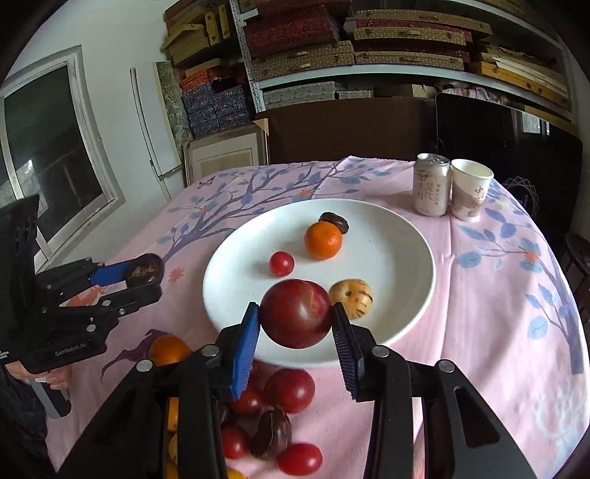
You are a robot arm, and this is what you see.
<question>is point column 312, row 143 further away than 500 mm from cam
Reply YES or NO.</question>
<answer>YES.</answer>
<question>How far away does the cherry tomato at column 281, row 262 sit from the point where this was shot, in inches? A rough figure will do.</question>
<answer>~10 in.</answer>
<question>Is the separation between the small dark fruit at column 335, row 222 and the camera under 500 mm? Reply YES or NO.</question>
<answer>YES.</answer>
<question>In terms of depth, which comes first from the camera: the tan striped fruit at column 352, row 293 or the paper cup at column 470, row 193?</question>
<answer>The tan striped fruit.</answer>
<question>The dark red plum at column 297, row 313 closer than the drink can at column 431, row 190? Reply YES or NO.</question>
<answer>YES.</answer>
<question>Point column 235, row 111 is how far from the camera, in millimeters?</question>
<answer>~1169 mm.</answer>
